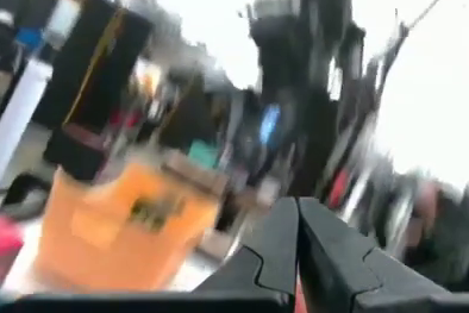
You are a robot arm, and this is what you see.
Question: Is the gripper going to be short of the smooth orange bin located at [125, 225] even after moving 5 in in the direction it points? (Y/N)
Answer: Y

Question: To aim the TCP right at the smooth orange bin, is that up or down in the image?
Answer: down

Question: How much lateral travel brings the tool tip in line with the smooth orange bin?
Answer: left by 6.7 in

